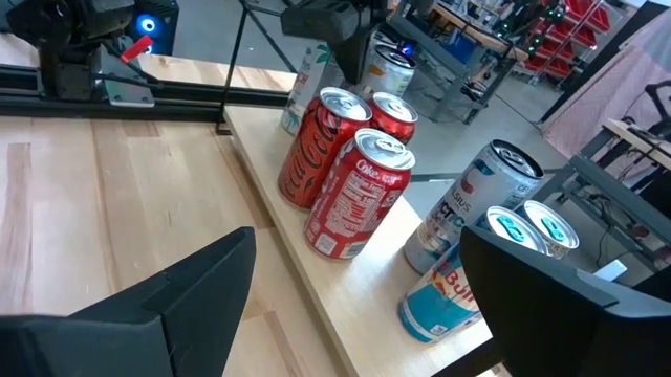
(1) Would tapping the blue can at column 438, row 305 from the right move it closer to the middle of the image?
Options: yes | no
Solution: yes
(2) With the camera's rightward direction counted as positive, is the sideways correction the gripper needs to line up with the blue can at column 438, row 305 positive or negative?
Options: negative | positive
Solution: positive
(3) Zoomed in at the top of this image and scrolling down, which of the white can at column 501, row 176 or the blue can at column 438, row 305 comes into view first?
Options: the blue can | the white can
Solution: the white can
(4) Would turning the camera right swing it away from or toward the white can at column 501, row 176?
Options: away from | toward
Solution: toward
